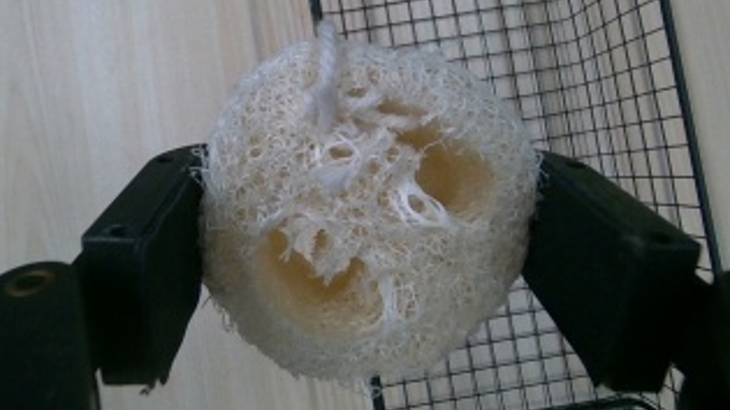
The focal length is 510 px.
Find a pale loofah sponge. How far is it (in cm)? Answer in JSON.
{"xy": [369, 172], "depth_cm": 7.3}
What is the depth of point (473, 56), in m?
0.283
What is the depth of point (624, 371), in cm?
6.7
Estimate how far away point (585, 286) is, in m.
0.072
